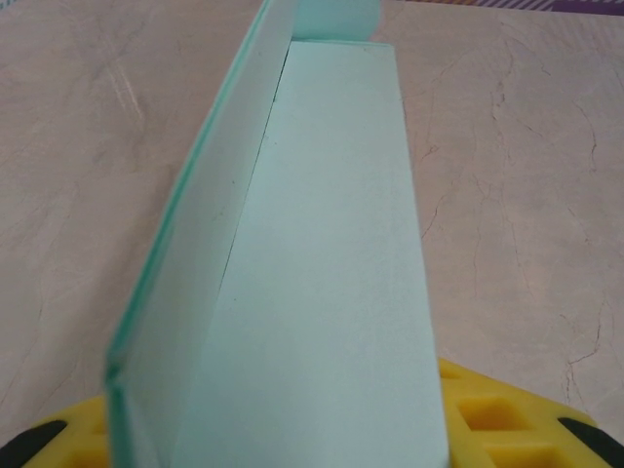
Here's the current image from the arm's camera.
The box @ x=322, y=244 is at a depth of 8.0 cm.
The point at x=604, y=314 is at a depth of 18.2 cm.
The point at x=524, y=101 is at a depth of 29.6 cm.
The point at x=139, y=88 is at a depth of 32.0 cm.
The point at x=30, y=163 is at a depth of 26.1 cm.
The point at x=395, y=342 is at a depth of 6.5 cm.
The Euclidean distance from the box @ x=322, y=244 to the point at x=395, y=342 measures 2.5 cm.
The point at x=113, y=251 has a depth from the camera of 21.2 cm.
